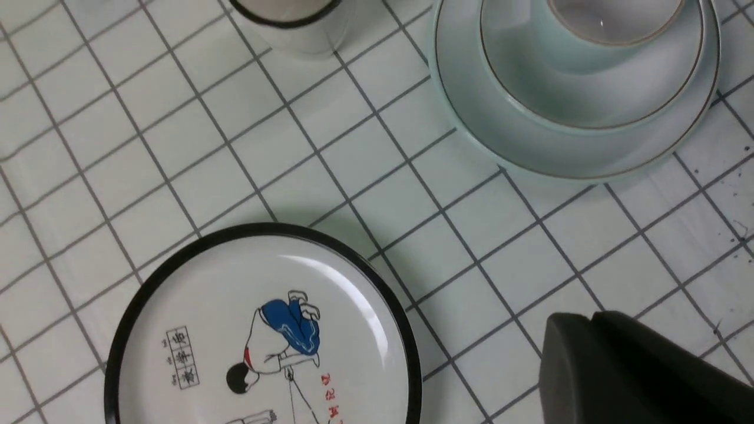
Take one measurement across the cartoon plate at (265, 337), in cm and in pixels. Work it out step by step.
Actual size ≈ 17.5 cm
Edges: (119, 323), (407, 323)
Apparent size = 407 - 119 = 288 px
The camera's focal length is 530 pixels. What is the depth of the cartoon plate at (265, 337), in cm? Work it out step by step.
Depth = focal length * actual size / apparent size = 530 * 17.5 / 288 = 32.2 cm
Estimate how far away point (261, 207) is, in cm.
35.4
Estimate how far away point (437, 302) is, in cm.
33.7
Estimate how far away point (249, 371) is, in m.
0.331
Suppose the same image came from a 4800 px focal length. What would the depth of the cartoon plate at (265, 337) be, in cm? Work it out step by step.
Depth = focal length * actual size / apparent size = 4800 * 17.5 / 288 = 291.7 cm
